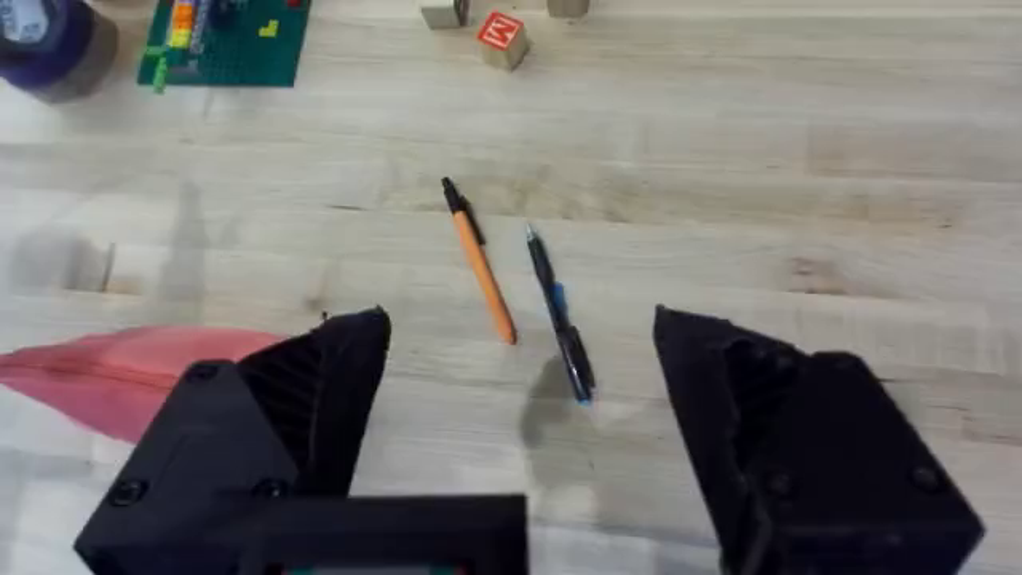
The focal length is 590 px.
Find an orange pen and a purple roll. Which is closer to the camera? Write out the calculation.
Orange pen: at (484, 278), depth ≈ 45.1 cm
Purple roll: at (53, 34), depth ≈ 51.7 cm
Comparison: 45.1 < 51.7
Closer: orange pen
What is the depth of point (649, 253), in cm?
44.3
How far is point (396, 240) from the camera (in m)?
0.48
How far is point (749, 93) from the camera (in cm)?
46.1
